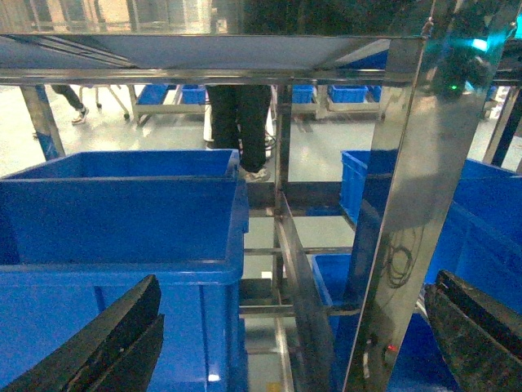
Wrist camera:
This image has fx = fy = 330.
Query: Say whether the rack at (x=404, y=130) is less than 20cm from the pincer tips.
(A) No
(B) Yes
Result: (B) Yes
